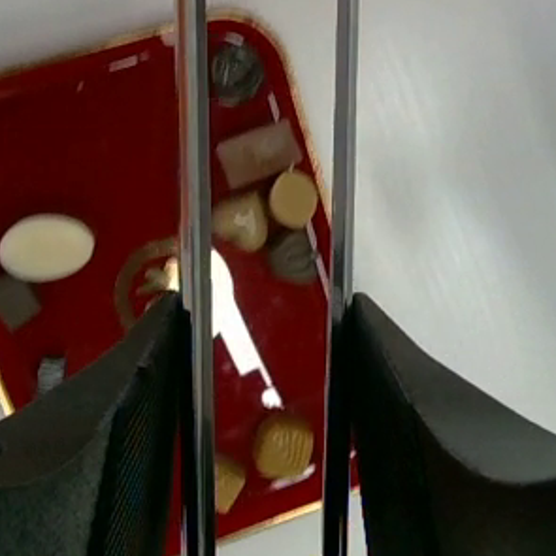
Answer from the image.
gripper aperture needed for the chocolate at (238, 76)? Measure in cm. 2.3
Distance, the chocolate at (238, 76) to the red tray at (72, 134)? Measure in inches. 3.2
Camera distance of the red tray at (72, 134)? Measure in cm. 33.9
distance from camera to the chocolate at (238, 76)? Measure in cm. 33.8
